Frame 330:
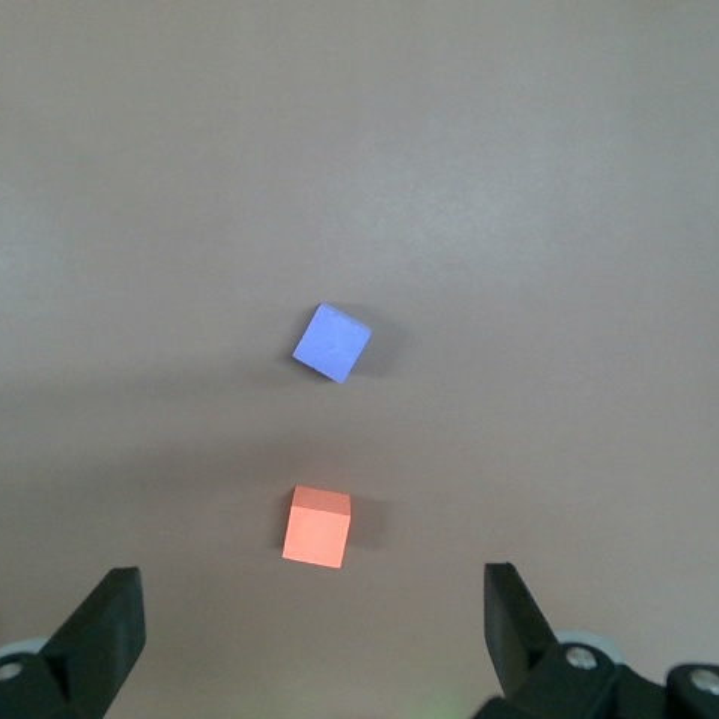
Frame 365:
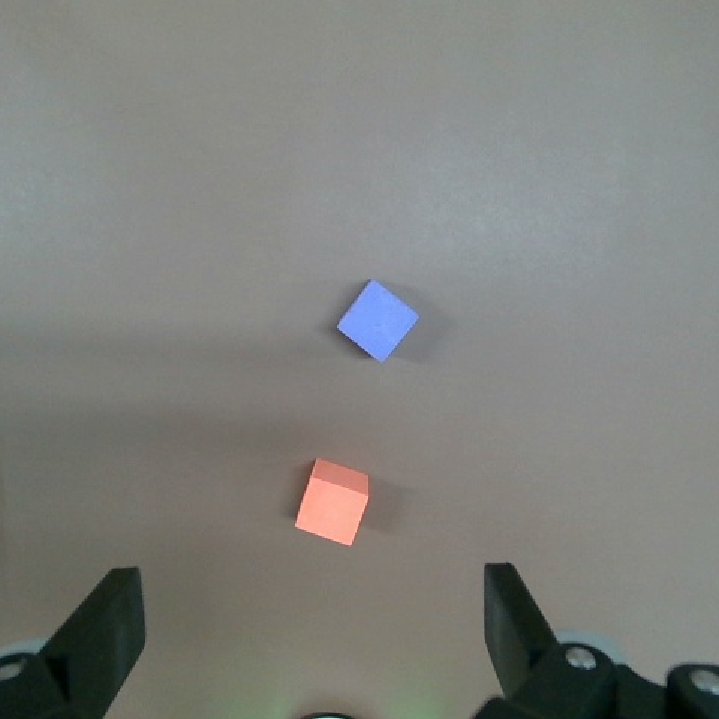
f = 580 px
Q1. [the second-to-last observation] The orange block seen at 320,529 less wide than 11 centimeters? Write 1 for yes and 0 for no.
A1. 1

